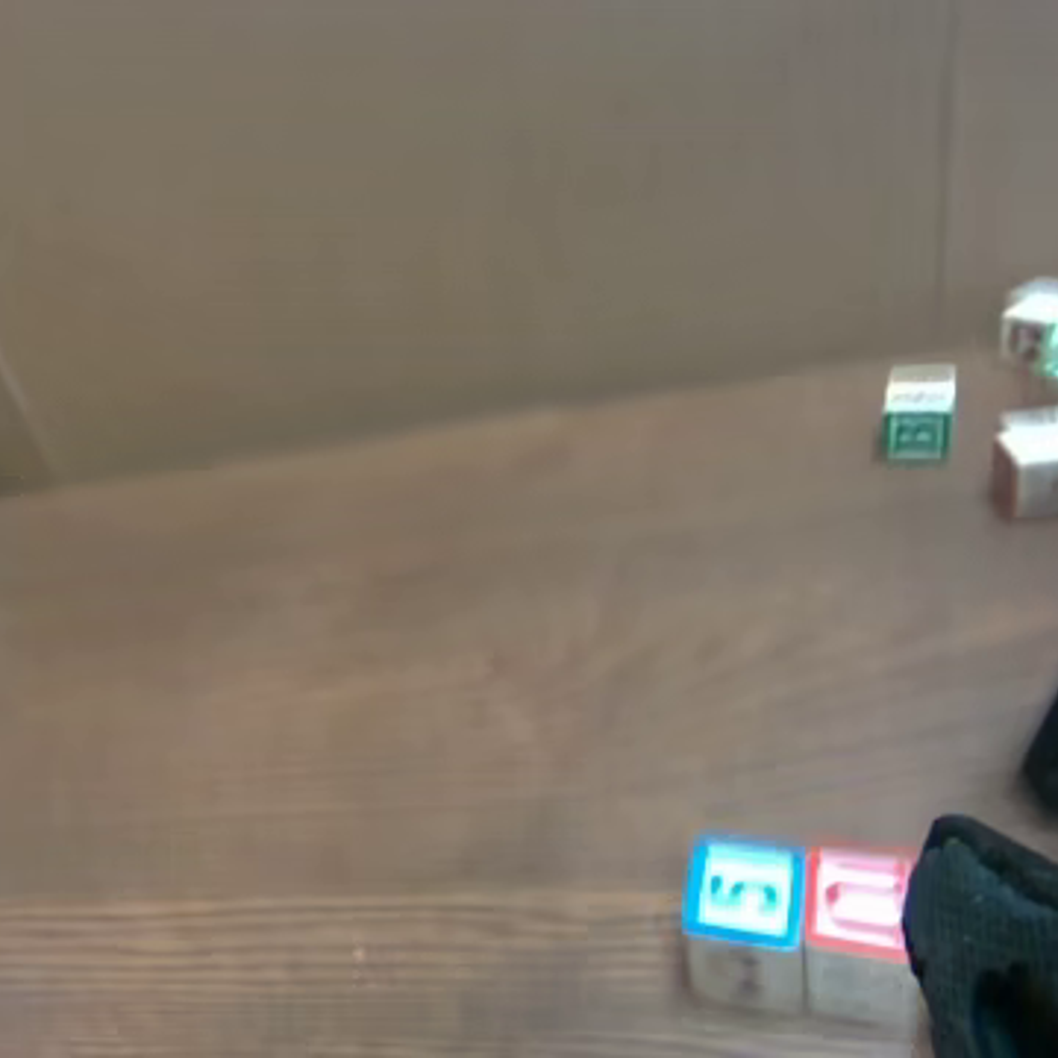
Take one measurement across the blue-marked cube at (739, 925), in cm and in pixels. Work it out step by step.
True size ≈ 3.0 cm
Edge pixels: (683, 925), (800, 925)
Apparent size = 800 - 683 = 117 px
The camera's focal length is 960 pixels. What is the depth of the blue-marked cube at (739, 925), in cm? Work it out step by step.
Depth = focal length · true size / apparent size = 960 · 3.0 / 117 = 24.6 cm
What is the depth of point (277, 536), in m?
0.578
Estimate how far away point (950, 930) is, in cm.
8.6
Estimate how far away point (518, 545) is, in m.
0.505
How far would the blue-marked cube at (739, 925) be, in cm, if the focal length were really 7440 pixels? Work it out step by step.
Depth = focal length · true size / apparent size = 7440 · 3.0 / 117 = 190.8 cm
